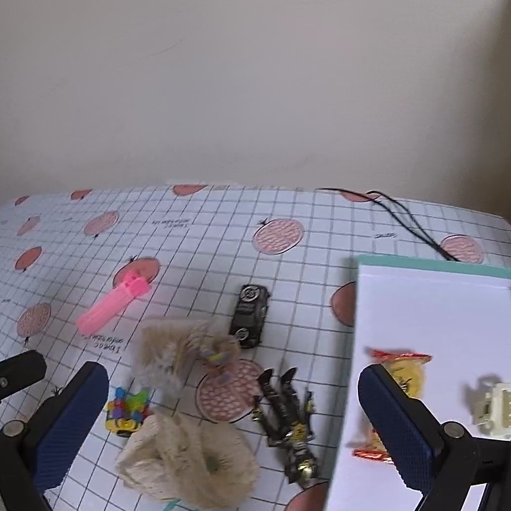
Moving the snack packet @ <404, 367> which way, right or left, would make it less off-centre in the picture? left
Listing them right to left as the camera sees them, which should I name first, the snack packet @ <404, 367> or the black toy car @ <248, 318>? the snack packet
